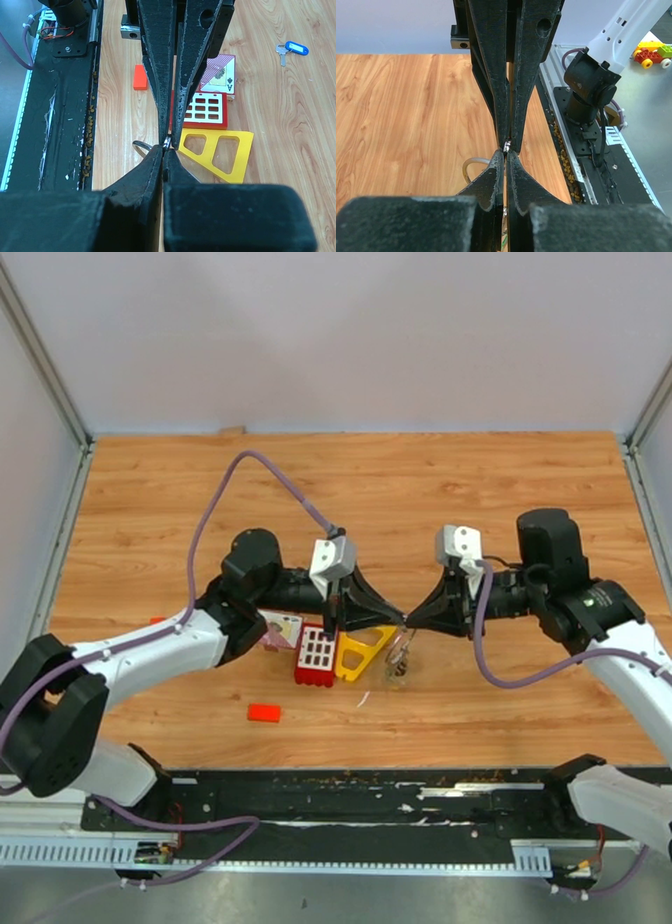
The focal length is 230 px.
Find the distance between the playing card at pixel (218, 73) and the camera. 41.2 centimetres.
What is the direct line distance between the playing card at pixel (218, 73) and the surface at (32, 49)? 38.8 centimetres.
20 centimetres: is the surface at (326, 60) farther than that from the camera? Yes.
